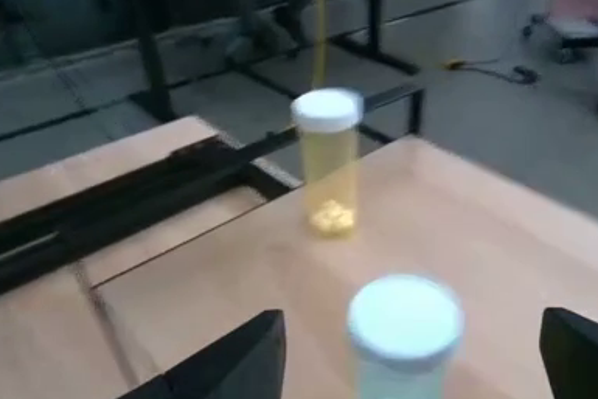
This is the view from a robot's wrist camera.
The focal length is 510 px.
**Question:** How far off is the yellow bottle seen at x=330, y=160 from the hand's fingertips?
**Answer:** 12.3 cm

